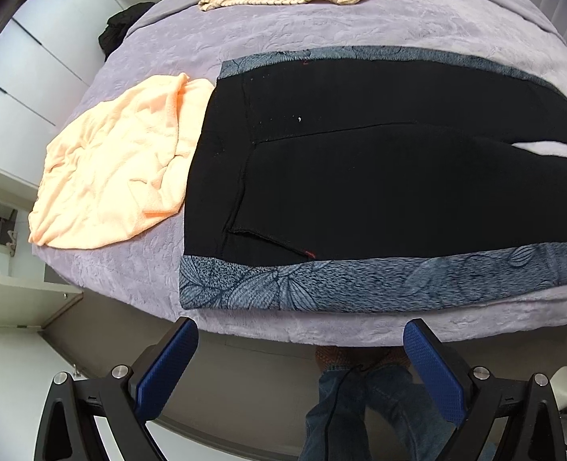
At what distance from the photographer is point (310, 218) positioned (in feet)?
0.713

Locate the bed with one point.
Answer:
[336, 26]

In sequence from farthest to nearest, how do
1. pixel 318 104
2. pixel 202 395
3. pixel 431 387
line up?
pixel 202 395 > pixel 318 104 > pixel 431 387

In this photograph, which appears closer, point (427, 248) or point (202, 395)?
point (427, 248)

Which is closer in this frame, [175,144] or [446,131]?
[446,131]

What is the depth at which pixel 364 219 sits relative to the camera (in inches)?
8.05

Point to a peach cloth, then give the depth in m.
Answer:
[112, 171], 0.301 m

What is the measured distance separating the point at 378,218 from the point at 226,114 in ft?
0.710

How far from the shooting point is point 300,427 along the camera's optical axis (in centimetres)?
71.9

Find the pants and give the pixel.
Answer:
(377, 183)

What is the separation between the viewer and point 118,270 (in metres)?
0.272

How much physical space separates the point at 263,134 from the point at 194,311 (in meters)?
0.204

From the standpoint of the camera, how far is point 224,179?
0.829 feet

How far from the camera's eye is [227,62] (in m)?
0.314

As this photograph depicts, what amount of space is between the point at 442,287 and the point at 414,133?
152 mm

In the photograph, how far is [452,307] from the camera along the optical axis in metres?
0.172

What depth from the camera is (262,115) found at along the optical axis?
0.265m

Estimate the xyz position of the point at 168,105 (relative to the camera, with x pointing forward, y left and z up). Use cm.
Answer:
(29.1, 16.4, 17.7)

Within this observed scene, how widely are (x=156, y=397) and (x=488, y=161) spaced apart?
0.312m

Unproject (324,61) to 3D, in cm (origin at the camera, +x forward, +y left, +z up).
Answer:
(27.1, -5.0, 22.7)
